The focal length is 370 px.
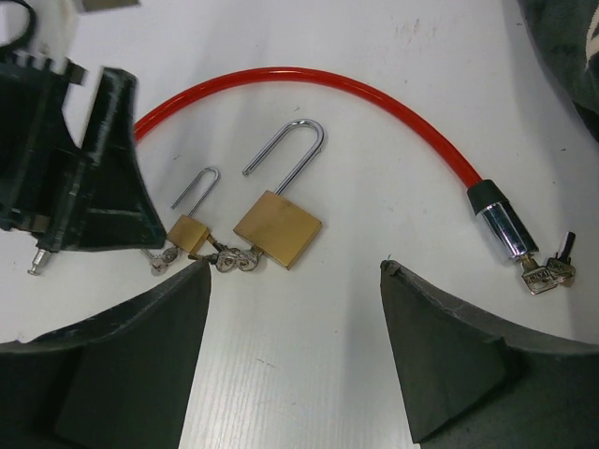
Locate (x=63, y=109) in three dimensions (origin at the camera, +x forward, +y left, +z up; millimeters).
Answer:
(180, 118, 58)

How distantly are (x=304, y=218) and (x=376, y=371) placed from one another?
120 millimetres

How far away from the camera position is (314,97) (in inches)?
13.84

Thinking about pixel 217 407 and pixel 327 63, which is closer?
pixel 217 407

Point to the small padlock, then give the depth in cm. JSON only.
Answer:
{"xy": [186, 230], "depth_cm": 30.3}

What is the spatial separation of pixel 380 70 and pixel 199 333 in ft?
1.022

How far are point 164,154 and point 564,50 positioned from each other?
1.116 ft

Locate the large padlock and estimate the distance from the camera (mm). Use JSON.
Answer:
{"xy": [277, 227], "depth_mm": 283}

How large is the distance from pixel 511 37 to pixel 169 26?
1.244 ft

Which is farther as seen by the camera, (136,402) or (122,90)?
(122,90)

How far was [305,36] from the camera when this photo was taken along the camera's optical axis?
391mm

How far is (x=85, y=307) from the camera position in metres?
0.302

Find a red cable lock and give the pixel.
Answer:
[374,98]

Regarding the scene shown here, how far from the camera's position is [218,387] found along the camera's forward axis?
0.256 m

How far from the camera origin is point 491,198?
255 mm

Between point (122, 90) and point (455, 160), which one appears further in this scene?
point (455, 160)

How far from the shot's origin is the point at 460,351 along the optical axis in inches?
3.06

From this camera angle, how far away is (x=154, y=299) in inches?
3.94

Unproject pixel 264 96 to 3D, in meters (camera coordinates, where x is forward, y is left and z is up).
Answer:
(0.364, 0.035, 0.129)

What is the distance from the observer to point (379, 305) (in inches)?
10.24
